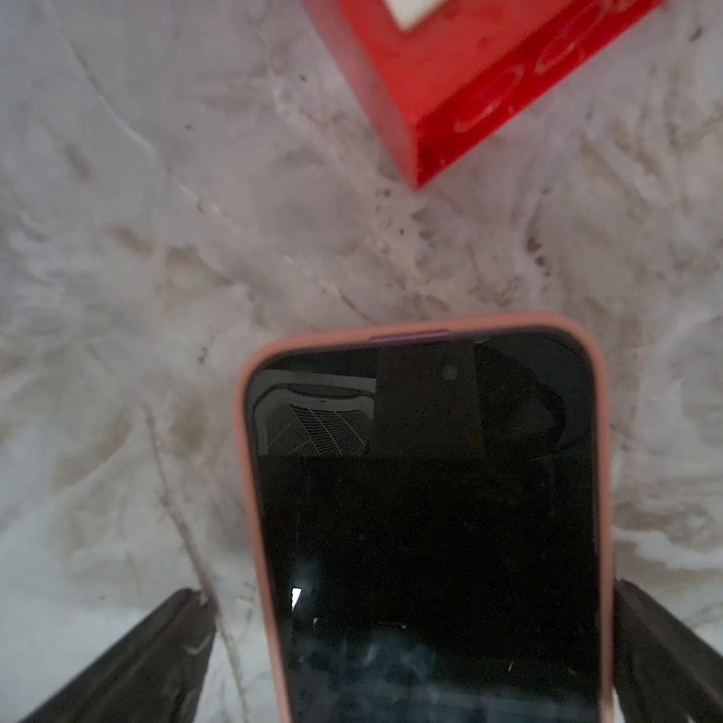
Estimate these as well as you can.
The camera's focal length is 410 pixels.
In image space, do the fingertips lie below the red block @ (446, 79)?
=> Yes.
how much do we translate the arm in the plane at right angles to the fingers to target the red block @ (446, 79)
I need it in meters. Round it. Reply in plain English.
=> 0.01 metres to the right and 0.10 metres up in the gripper's frame.
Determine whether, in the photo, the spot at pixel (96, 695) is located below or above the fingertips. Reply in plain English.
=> The spot at pixel (96, 695) appears below the fingertips in the photo.
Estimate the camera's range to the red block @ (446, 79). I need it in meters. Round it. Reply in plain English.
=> About 0.05 metres.
